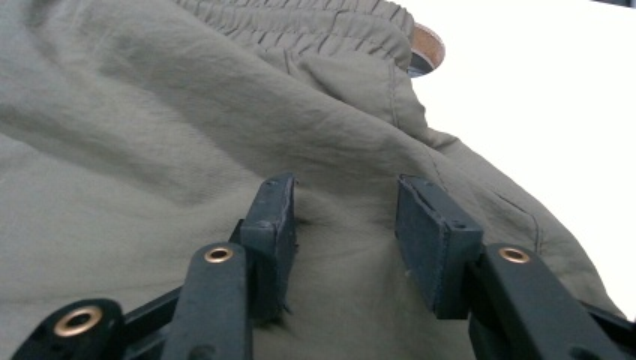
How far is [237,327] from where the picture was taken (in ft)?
0.166

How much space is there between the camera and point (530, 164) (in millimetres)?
127

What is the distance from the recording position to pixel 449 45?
0.557ft

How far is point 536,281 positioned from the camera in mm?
60

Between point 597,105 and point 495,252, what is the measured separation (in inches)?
5.07

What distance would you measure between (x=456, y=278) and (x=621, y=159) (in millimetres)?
113

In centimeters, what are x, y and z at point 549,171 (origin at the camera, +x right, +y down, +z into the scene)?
(9.3, -0.3, 12.9)

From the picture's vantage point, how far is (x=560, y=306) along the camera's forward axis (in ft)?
0.177

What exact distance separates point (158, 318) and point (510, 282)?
0.220 feet

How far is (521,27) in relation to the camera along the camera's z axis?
178 millimetres

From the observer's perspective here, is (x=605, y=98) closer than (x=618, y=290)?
No

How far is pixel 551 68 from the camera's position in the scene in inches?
6.33

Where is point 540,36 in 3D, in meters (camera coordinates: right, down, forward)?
(0.120, -0.077, 0.174)

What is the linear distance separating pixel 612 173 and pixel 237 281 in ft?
0.488

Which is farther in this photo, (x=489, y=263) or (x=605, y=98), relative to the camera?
(x=605, y=98)

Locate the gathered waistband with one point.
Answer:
[300, 20]

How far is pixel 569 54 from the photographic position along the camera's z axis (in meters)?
0.166

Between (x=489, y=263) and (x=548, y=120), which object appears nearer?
(x=489, y=263)
